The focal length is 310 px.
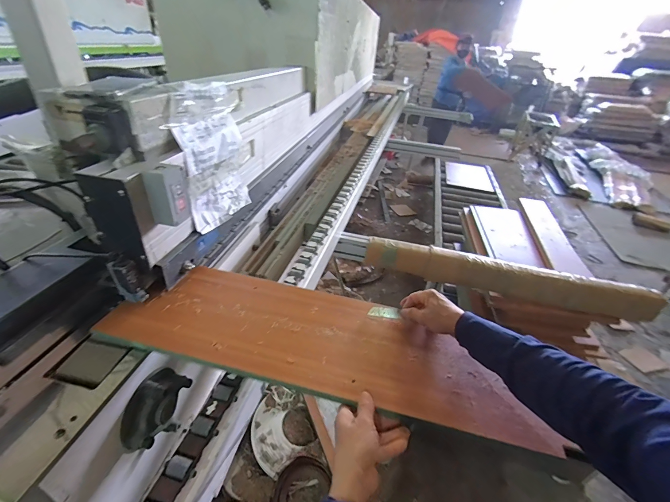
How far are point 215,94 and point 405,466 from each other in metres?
1.310

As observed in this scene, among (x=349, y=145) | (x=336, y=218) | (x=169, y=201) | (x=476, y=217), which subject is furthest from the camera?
(x=349, y=145)

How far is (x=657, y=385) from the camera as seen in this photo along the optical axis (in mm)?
1505

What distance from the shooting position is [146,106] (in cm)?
49.8

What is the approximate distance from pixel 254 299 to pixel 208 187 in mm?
256

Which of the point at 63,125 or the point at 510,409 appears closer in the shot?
the point at 510,409

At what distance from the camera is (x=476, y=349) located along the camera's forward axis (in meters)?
0.463

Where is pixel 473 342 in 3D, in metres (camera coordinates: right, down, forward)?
(0.204, 0.135, 0.464)

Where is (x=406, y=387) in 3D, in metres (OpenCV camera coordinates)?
(0.105, 0.202, 0.465)

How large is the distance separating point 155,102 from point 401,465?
1312mm

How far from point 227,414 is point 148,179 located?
366 mm

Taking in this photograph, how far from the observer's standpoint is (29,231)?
72.5 cm

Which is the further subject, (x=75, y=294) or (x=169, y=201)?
(x=75, y=294)

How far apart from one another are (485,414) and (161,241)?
1.879 feet

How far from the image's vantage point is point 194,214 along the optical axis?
631 mm

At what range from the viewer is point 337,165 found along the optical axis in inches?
54.34

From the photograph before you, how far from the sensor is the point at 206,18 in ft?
3.896

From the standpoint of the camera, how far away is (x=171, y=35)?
1.241 m

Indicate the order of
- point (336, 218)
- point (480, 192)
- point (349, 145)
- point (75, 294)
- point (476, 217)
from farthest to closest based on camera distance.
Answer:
point (480, 192)
point (349, 145)
point (476, 217)
point (336, 218)
point (75, 294)

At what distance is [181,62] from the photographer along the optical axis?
1.290 m

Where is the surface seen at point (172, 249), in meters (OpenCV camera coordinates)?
(-0.296, -0.004, 0.571)

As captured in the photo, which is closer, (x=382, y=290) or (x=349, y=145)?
(x=349, y=145)

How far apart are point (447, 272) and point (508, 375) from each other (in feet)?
1.869
